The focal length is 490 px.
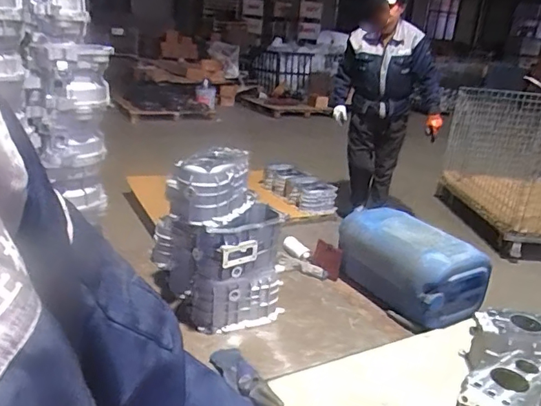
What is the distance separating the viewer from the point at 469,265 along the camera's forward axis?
5.009 feet

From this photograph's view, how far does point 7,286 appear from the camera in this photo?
188mm

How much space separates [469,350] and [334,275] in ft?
1.84

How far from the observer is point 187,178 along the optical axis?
134.3 cm

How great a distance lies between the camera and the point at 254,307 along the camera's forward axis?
149.7cm

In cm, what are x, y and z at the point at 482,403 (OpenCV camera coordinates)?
(44.6, 42.1, 103.8)

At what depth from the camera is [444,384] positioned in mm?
1281

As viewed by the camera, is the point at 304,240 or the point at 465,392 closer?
the point at 465,392

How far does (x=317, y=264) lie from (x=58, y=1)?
1.88m

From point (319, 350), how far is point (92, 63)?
5.734ft

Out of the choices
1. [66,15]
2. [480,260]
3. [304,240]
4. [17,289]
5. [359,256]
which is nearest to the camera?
[17,289]

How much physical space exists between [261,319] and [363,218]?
0.57 metres

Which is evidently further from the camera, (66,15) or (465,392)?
(66,15)

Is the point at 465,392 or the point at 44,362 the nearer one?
the point at 44,362

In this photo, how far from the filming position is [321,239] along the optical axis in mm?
2004

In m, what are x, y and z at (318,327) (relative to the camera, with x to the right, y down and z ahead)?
(0.150, 0.386, 1.528)

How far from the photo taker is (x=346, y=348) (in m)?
1.42

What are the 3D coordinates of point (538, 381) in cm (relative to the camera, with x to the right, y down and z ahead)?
(58.9, 39.1, 108.2)

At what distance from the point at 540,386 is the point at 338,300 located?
0.71 meters

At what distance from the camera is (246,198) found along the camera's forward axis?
60.97 inches

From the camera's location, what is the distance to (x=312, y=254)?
77.10 inches

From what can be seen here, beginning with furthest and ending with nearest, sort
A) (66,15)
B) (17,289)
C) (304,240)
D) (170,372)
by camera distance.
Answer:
1. (66,15)
2. (304,240)
3. (170,372)
4. (17,289)

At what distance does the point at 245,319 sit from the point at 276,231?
0.28 meters
